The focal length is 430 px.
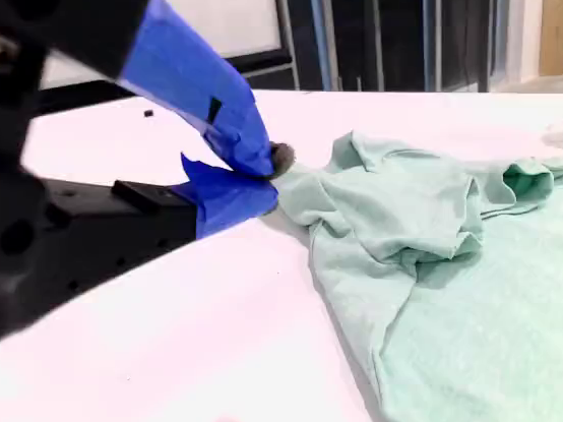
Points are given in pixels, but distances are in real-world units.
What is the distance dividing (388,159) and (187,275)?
0.619 feet

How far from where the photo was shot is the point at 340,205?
0.252 m

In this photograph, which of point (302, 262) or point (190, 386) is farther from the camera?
point (302, 262)

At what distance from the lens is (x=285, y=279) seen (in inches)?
8.85

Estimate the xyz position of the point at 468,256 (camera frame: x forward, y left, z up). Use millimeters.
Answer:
(208, -91, -24)

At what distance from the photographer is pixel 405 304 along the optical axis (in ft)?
0.594

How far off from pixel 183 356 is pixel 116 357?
0.097 feet

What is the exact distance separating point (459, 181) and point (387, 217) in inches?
2.44

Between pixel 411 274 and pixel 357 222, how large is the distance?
5.0 cm

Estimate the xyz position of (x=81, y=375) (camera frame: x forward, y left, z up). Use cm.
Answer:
(18.6, 7.7, -7.1)

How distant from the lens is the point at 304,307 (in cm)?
19.9

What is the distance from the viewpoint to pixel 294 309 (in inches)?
7.82

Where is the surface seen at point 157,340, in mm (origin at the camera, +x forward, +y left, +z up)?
(197, 52, -60)

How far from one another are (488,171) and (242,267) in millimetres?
170

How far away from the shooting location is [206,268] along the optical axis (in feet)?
0.820

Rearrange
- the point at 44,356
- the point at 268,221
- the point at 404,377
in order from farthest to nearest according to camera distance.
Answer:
1. the point at 268,221
2. the point at 44,356
3. the point at 404,377

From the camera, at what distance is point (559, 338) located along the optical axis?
0.151m

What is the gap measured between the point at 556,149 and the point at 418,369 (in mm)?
281

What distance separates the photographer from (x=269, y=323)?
7.59 inches

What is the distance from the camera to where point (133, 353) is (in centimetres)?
19.2

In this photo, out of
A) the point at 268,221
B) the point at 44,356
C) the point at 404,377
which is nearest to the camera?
the point at 404,377

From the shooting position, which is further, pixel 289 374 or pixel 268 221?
pixel 268 221
